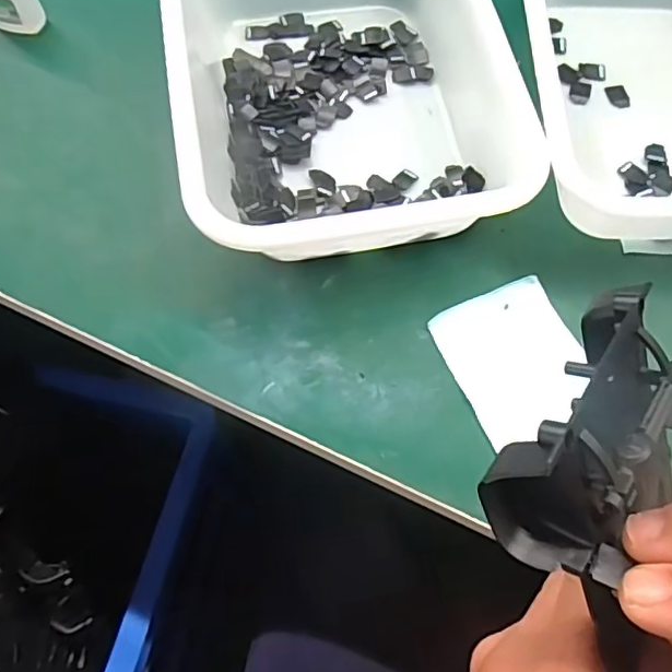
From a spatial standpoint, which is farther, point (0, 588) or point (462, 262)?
point (0, 588)

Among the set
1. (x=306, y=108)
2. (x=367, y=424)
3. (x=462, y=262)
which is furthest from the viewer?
(x=306, y=108)

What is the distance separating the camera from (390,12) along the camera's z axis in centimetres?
43.0

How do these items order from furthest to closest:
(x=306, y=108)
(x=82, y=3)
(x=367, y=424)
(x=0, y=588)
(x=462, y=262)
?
(x=0, y=588)
(x=82, y=3)
(x=306, y=108)
(x=462, y=262)
(x=367, y=424)

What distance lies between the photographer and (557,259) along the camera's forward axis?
350 millimetres

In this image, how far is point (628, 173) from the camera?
37.2cm

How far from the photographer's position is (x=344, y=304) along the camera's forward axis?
0.343 m

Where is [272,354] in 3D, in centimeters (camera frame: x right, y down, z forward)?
(-3.3, 1.0, 33.3)

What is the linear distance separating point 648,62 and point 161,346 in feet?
1.230

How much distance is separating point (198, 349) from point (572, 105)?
0.933 ft

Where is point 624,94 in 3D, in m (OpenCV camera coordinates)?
(0.195, -0.163, 0.398)

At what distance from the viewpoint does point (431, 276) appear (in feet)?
1.138

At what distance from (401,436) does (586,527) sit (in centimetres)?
15.7

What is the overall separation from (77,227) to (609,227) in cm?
31.4

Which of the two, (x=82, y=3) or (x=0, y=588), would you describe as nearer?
(x=82, y=3)

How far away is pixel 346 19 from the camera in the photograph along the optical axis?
0.430 m

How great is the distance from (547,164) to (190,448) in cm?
44.7

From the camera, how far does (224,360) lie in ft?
1.091

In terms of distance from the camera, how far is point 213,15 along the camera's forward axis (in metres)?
0.406

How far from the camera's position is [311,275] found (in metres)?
0.349

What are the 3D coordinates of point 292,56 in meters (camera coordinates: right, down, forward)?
(-0.029, -0.187, 0.411)

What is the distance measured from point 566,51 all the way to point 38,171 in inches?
14.03

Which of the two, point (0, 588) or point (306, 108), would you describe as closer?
point (306, 108)
